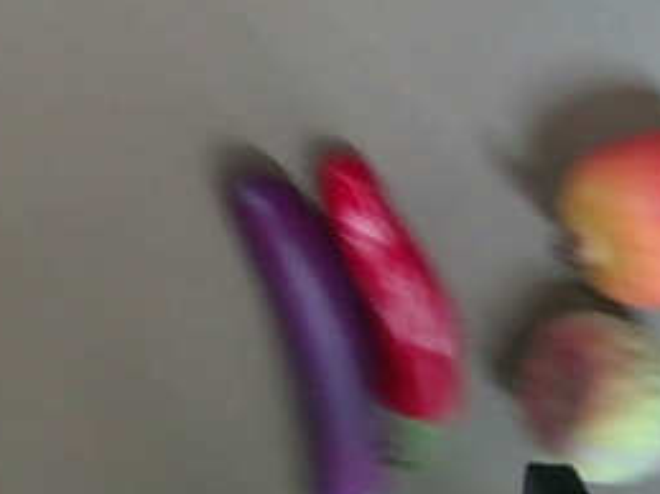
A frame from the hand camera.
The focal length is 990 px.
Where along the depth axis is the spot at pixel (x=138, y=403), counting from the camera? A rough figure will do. 21 inches or so.
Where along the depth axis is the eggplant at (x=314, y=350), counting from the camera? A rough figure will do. 19 inches or so.
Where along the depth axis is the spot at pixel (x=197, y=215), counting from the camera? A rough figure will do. 19 inches or so.
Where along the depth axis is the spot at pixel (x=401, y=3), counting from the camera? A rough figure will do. 17 inches or so.
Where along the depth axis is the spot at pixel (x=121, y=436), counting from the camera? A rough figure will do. 21 inches or so.
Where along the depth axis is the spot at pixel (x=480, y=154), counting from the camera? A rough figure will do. 18 inches or so.
